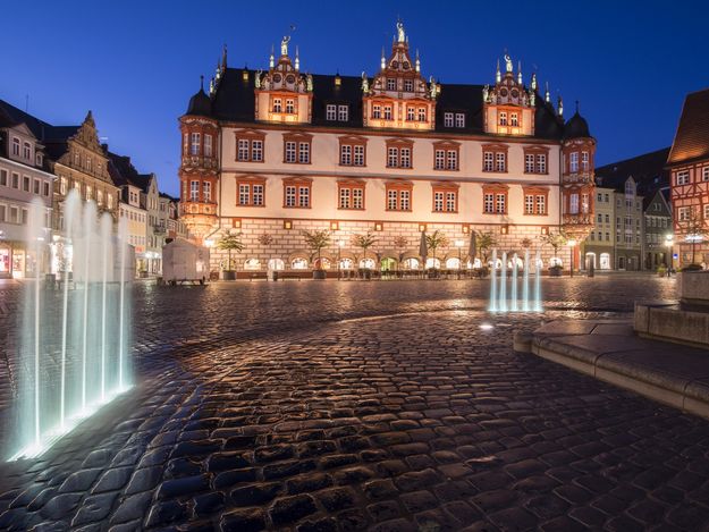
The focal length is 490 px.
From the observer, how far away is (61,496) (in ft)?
8.44

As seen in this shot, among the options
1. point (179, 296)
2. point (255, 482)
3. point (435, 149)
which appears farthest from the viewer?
point (435, 149)

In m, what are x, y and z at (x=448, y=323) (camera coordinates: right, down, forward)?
(1.87, 1.14, 9.64)

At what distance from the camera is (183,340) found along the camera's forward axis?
7.69 m

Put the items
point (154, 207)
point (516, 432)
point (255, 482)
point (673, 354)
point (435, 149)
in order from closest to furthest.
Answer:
point (255, 482)
point (516, 432)
point (673, 354)
point (435, 149)
point (154, 207)

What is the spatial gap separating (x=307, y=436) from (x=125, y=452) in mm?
1177

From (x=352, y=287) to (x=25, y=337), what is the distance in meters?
17.4

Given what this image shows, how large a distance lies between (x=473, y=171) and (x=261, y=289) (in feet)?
81.7

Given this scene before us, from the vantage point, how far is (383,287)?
24.8 meters

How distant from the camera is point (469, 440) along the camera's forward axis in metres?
3.31

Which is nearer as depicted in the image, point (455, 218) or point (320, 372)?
point (320, 372)

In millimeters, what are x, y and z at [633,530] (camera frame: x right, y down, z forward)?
(1274, 1206, 2221)

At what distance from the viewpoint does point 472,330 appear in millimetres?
8646

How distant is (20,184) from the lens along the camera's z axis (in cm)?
3656

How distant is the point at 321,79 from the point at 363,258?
55.1 feet

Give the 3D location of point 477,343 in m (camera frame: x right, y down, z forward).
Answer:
(1.83, 1.15, 7.26)

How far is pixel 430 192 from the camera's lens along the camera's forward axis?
4052 centimetres

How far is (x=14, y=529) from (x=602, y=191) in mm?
74310

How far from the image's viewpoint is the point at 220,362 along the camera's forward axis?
5.98 meters

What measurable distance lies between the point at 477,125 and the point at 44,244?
3645 cm

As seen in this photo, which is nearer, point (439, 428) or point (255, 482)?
point (255, 482)

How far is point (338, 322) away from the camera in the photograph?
998cm
